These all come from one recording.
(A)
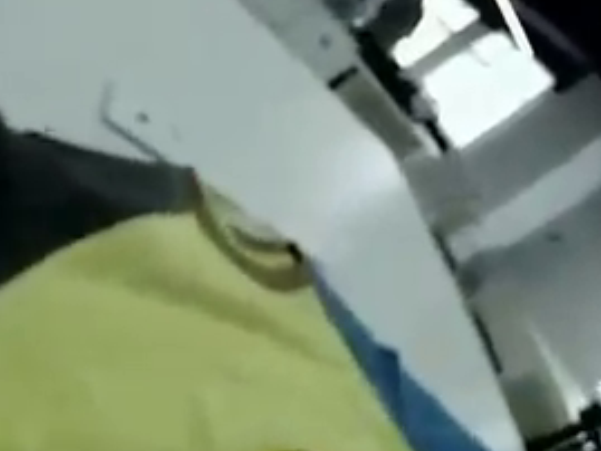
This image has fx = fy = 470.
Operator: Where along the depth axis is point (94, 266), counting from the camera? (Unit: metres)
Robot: 0.197 m
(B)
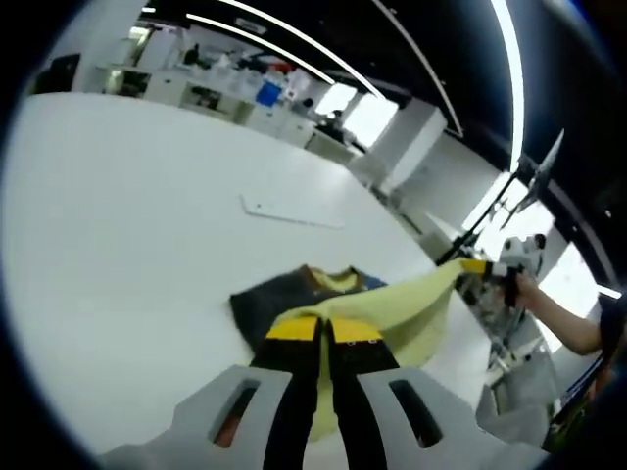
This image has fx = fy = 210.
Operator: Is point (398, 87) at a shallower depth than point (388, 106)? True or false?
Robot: true
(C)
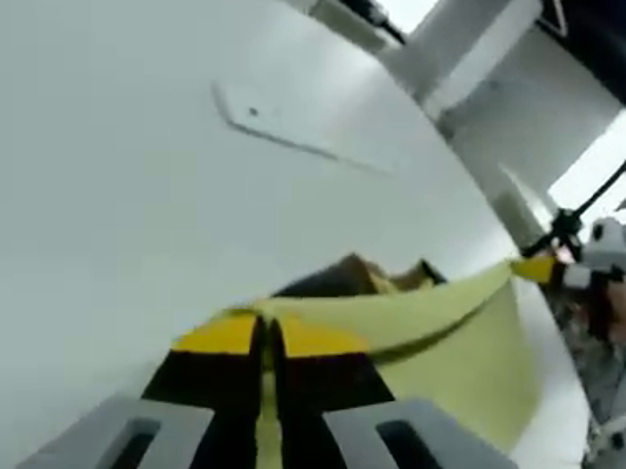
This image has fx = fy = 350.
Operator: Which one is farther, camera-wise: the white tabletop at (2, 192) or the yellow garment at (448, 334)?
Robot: the yellow garment
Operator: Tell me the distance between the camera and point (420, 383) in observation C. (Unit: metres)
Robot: 0.198 m
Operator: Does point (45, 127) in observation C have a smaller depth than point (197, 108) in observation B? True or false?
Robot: true
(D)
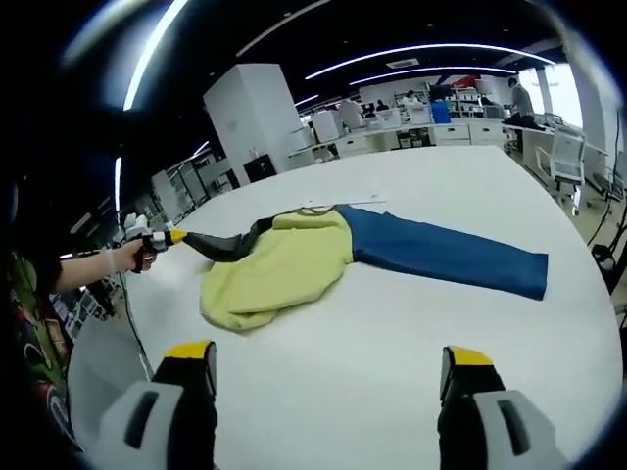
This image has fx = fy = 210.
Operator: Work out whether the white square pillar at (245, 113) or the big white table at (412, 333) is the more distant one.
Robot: the white square pillar
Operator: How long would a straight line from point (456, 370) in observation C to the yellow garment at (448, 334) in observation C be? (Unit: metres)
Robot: 0.030 m
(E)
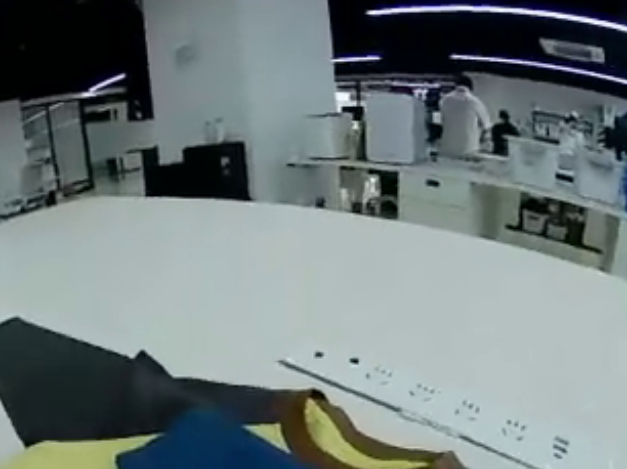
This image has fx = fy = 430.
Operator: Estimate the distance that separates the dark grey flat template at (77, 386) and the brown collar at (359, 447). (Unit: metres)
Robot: 0.256 m
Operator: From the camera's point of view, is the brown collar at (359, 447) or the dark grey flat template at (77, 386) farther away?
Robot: the dark grey flat template
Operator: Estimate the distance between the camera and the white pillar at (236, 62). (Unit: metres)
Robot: 2.717 m
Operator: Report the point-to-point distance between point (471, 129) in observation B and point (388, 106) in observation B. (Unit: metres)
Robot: 2.503 m
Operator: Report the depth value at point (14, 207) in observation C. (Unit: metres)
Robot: 0.110 m
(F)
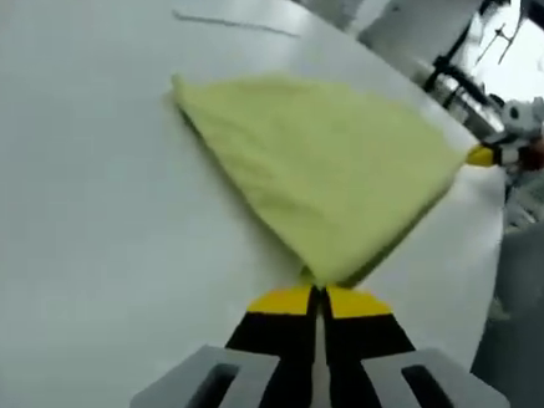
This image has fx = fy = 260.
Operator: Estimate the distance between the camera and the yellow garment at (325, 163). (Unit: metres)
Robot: 0.201 m
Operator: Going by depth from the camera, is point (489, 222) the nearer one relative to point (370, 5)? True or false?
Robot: true
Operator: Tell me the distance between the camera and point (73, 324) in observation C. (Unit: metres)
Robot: 0.110 m
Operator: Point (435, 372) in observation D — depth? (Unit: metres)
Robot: 0.150 m
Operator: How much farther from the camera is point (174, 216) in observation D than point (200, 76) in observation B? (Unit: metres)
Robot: 3.180 m
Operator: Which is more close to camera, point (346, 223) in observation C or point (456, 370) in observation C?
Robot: point (456, 370) in observation C
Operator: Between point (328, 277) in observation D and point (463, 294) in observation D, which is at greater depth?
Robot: point (328, 277) in observation D
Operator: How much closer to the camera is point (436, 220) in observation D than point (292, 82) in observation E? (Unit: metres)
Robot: 2.712 m
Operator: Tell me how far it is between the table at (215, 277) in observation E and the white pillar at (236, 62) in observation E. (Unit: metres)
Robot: 2.465 m
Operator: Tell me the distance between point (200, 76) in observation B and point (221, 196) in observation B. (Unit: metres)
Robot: 2.178 m
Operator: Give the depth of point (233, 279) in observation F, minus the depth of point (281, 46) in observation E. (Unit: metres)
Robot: -2.804 m
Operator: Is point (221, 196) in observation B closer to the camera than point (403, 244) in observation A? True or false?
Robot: true
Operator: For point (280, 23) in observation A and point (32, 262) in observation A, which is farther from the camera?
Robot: point (280, 23) in observation A
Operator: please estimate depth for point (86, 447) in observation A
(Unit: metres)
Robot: 0.144 m
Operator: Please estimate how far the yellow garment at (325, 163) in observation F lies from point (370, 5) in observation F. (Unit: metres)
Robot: 4.556 m
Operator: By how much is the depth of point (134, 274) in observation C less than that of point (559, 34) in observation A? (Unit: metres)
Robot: 4.225 m
